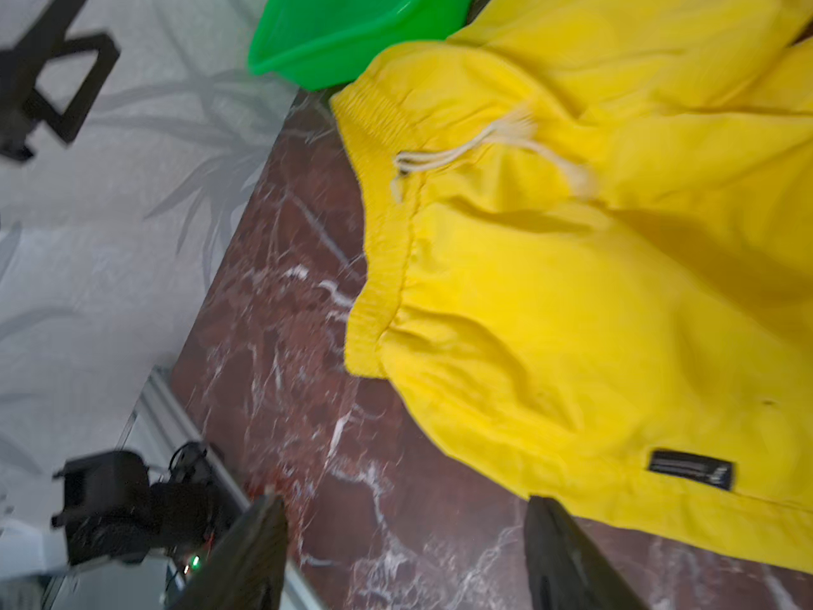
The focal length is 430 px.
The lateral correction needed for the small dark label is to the right.
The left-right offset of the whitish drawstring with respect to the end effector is 82 mm to the right.
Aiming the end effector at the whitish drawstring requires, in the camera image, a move up.
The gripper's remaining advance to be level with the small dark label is 94 mm.
